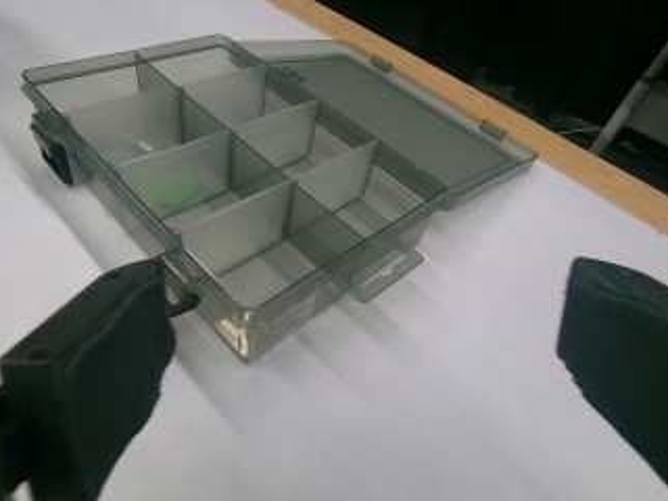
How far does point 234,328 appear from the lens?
0.562ft

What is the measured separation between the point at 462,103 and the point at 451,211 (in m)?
0.195

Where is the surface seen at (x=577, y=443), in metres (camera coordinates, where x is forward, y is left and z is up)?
(0.196, -0.104, -0.083)

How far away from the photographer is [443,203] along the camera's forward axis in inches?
9.06

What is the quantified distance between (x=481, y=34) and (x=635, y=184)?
1.543 m

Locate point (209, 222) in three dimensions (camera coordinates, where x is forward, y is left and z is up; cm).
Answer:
(18.7, 5.1, 1.2)

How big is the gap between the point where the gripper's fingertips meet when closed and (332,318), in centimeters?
10.8

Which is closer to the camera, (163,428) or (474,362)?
(163,428)

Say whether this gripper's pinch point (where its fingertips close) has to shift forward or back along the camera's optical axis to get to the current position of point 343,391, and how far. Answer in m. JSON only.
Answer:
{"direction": "forward", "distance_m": 0.079}

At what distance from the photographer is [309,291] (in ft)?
0.590

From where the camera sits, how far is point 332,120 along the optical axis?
0.268 meters

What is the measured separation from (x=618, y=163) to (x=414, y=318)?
6.132ft

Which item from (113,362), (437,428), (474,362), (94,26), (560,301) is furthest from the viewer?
(94,26)

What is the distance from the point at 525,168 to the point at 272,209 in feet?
0.660

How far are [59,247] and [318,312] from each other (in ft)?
0.421

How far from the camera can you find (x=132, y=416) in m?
0.073

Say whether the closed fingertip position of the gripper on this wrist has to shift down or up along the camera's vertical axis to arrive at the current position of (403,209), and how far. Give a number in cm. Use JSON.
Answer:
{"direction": "up", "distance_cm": 3.0}

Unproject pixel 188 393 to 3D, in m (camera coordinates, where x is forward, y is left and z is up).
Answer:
(0.178, 0.058, -0.057)

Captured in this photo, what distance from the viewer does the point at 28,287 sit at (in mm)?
196

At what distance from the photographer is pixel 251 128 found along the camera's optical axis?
24.3 centimetres

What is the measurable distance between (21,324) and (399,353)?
0.163m

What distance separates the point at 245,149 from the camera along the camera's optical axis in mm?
230

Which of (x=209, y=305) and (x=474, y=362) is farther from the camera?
(x=474, y=362)

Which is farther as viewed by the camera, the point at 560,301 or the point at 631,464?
the point at 560,301

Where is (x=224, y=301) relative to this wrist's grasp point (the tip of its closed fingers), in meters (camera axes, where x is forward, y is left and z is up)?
(0.053, 0.046, -0.012)

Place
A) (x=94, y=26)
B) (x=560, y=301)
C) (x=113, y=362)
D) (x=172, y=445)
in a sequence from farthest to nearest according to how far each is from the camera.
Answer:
(x=94, y=26) > (x=560, y=301) > (x=172, y=445) > (x=113, y=362)

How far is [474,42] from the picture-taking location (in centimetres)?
170.7
